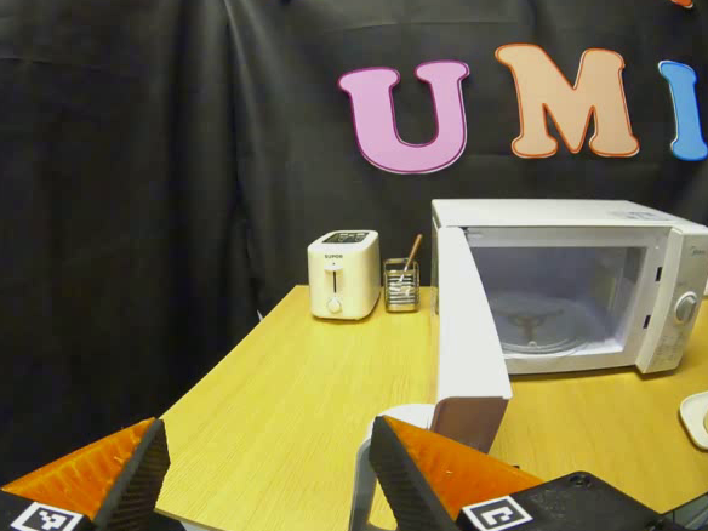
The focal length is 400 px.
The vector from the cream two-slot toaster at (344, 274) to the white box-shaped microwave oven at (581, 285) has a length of 17.3 in.
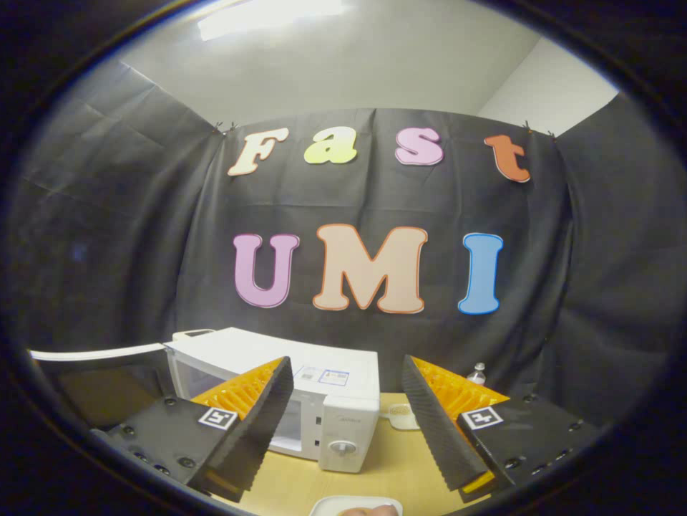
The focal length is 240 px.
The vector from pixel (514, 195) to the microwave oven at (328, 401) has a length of 37.9 in.
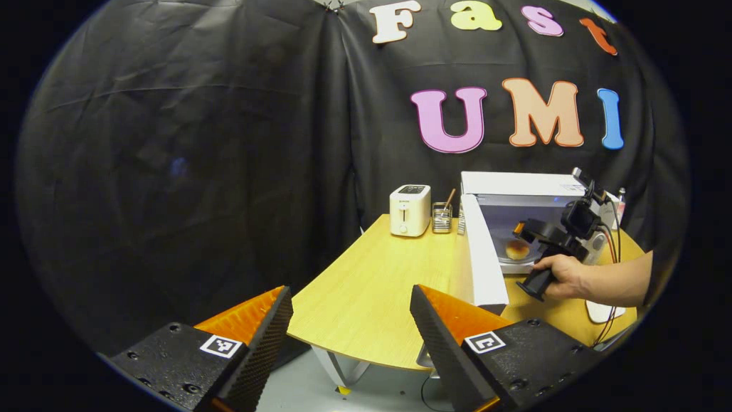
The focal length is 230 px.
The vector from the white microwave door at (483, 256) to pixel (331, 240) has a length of 31.2 in.
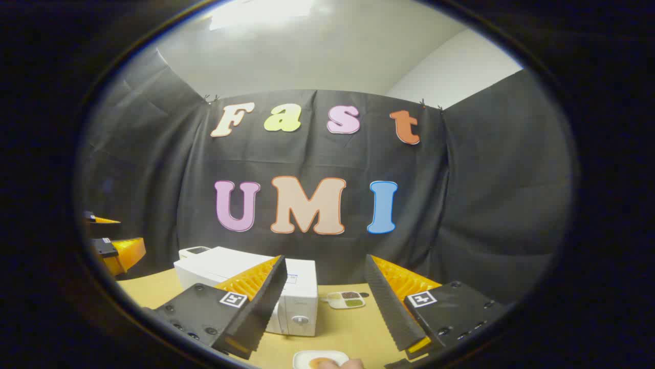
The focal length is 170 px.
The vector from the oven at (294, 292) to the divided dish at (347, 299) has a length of 15.9 in.
